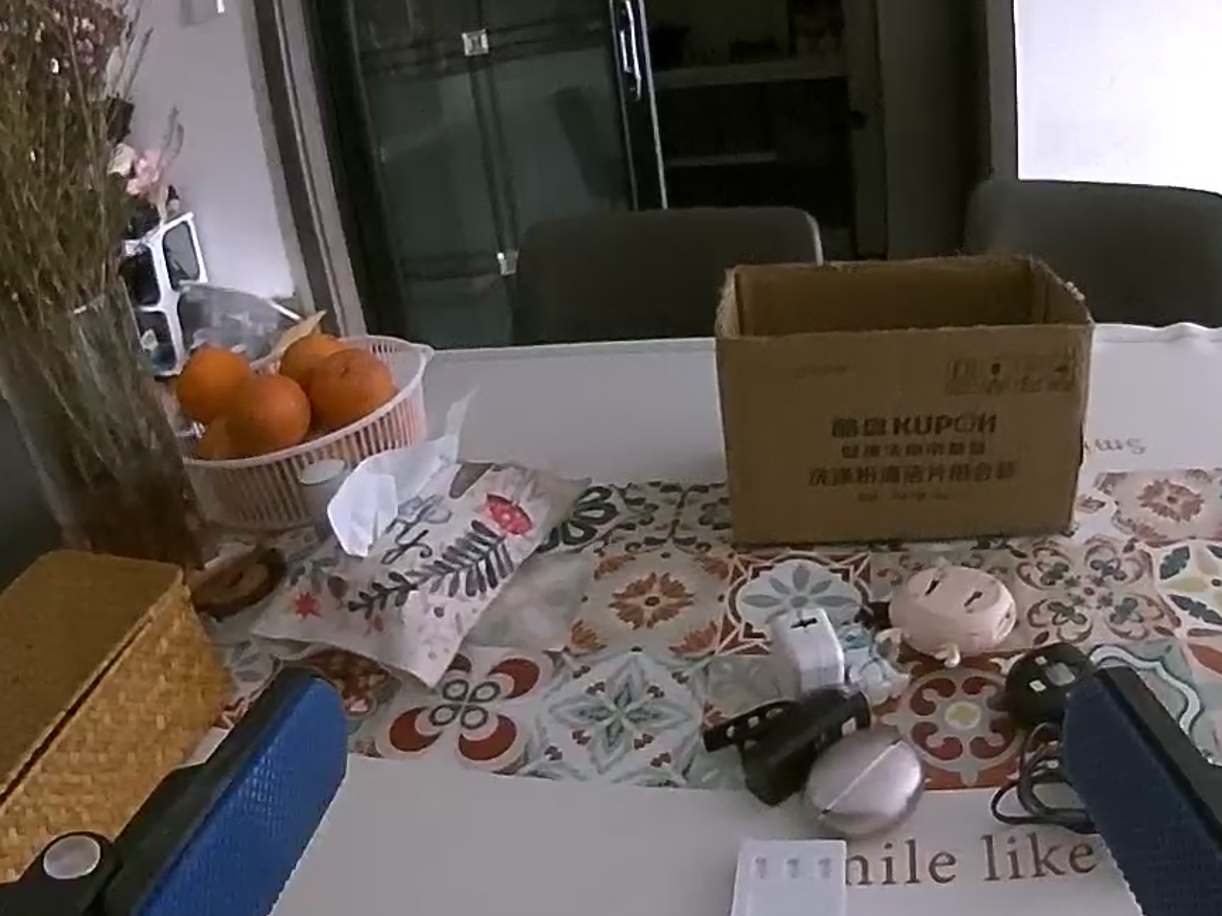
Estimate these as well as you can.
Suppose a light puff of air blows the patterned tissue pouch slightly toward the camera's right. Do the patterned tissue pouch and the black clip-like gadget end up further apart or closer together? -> closer together
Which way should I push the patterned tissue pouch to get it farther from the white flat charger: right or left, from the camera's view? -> left
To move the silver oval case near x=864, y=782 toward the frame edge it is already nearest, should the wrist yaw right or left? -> left
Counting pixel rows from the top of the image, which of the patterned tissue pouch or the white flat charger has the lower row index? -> the patterned tissue pouch
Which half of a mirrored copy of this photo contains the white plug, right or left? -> left
